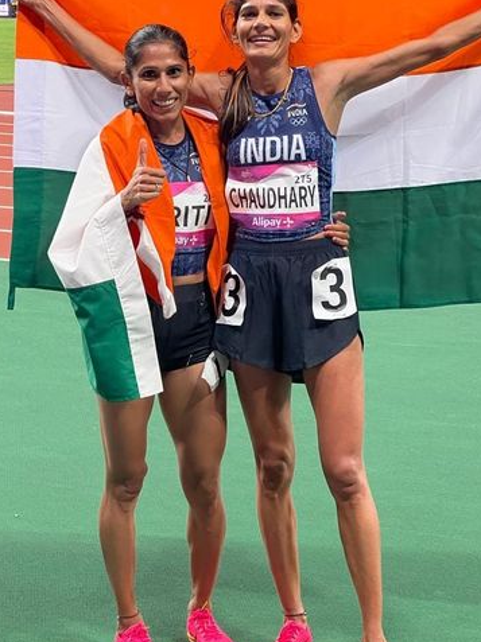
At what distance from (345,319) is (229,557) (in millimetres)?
1448

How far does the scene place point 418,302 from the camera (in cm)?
481

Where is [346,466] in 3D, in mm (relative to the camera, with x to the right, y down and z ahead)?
(324, 443, 3910)

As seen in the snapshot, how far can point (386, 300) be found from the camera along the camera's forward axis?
482 cm

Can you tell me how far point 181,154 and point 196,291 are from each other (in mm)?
424

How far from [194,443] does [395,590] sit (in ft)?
3.64

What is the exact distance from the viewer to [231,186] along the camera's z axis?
155 inches

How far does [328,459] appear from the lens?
3925 millimetres

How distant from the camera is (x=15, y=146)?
4.83 meters

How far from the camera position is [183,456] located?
13.5 feet

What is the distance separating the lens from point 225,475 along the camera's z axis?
575 centimetres

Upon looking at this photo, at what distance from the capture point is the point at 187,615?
449cm

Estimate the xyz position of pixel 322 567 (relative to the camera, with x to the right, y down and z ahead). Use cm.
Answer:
(31, 94, 488)

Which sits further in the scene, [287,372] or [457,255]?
[457,255]

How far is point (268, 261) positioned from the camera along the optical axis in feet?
12.8

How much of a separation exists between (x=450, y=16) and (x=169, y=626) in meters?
2.35

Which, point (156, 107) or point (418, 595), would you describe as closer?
point (156, 107)

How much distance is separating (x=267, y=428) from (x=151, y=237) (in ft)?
2.32

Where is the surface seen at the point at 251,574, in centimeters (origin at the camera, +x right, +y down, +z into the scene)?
(4, 96, 485)

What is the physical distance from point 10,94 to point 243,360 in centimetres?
1979
